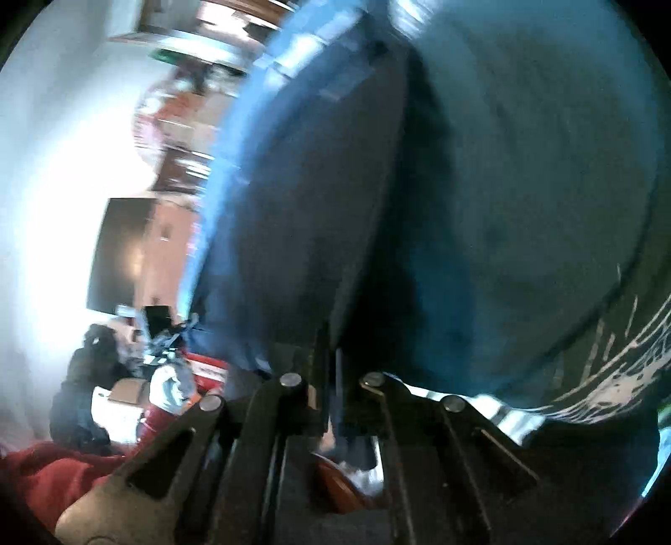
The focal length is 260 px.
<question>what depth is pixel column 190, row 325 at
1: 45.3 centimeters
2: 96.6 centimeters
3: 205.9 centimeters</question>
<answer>1</answer>
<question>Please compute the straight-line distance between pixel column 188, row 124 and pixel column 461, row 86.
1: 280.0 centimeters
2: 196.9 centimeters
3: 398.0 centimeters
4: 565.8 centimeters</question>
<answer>2</answer>
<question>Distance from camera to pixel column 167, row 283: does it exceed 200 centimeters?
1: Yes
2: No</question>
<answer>2</answer>
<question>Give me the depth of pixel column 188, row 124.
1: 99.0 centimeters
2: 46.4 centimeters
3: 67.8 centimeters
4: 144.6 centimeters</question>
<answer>4</answer>
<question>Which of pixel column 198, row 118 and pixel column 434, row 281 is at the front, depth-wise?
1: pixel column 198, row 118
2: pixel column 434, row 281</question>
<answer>2</answer>
